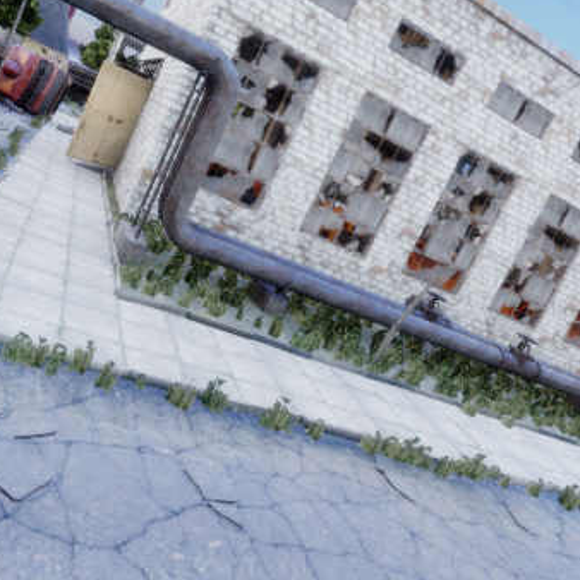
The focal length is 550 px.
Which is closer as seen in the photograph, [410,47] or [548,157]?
[548,157]

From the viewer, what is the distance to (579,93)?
20435 mm

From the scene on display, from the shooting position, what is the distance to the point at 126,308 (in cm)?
1020

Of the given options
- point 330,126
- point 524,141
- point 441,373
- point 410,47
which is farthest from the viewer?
point 410,47

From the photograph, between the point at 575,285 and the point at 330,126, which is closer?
the point at 330,126

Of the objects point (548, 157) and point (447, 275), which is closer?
point (548, 157)

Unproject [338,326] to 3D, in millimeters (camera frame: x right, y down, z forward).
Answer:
(1276, 907, 15222)

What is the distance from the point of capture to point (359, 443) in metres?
9.59

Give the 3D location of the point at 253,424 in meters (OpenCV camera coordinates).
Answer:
(-0.58, 1.95, 8.48)

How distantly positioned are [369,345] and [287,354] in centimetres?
471

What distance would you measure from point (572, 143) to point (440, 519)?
1758 cm

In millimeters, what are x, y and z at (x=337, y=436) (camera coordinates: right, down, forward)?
(744, 2358, 9529)

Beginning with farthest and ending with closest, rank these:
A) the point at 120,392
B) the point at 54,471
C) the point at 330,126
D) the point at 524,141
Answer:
the point at 524,141 → the point at 330,126 → the point at 120,392 → the point at 54,471

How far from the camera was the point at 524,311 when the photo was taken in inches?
1193

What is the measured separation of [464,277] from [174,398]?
16.5m

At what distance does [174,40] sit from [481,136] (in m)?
12.7

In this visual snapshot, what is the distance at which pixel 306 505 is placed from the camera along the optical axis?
724 cm

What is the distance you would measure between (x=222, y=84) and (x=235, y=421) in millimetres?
7363

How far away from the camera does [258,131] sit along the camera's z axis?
35216mm

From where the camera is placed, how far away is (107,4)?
10.3 m

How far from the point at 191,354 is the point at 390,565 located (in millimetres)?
4472

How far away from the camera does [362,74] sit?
17.3 m

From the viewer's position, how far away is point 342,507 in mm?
7627
